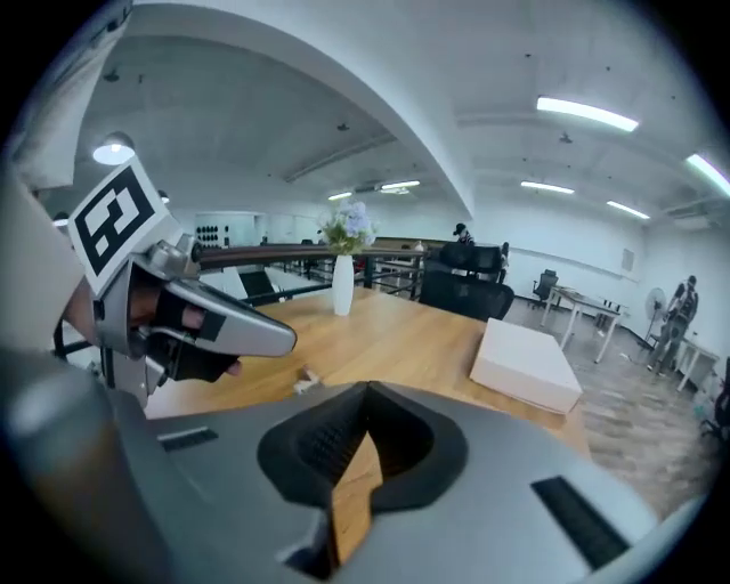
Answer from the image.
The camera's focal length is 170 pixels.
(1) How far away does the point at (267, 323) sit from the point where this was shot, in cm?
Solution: 11.2 centimeters.
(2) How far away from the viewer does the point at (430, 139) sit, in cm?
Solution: 146.4 centimeters.
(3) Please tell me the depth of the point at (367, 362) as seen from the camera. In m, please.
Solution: 0.371 meters.
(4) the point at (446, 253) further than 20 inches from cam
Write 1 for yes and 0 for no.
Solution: 1
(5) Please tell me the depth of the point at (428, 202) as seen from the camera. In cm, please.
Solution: 484.3 centimeters.
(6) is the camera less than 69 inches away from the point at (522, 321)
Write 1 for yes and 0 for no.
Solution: 0
